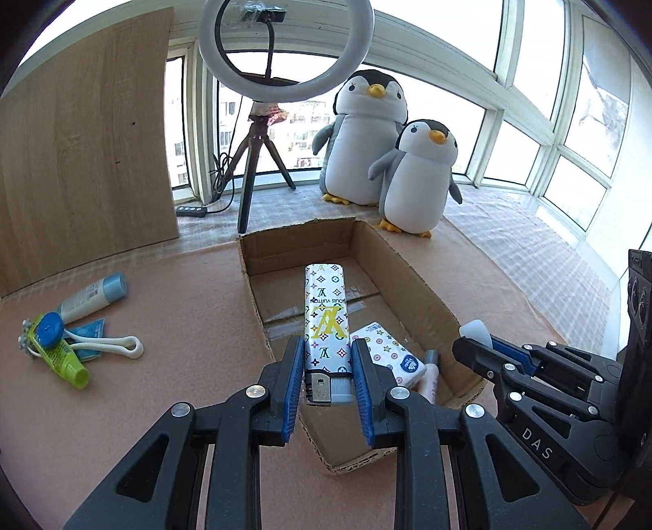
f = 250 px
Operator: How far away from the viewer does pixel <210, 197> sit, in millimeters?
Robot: The camera is 456 millimeters from pixel <210, 197>.
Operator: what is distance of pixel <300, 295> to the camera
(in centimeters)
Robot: Approximately 30.3 centimeters.
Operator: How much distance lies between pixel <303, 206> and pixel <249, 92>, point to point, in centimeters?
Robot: Straight line: 24.4 centimeters.
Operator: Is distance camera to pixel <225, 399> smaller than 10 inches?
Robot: yes
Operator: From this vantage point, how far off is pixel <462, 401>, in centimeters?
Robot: About 18.3 centimeters.
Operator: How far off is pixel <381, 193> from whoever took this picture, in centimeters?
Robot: I'd estimate 44.1 centimeters.
